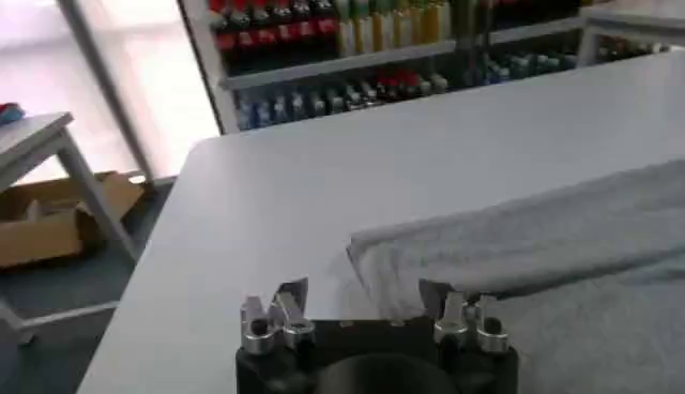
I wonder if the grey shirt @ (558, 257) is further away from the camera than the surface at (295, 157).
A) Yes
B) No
B)

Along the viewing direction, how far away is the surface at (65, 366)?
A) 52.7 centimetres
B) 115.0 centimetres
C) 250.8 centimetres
B)

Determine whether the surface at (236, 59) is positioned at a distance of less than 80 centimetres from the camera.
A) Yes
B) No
B)

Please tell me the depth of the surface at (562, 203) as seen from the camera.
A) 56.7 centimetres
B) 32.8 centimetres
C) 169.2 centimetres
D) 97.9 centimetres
B)

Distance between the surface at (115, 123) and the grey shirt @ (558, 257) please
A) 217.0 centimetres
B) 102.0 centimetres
A)

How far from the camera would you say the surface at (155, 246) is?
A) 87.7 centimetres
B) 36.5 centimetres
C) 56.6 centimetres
B)

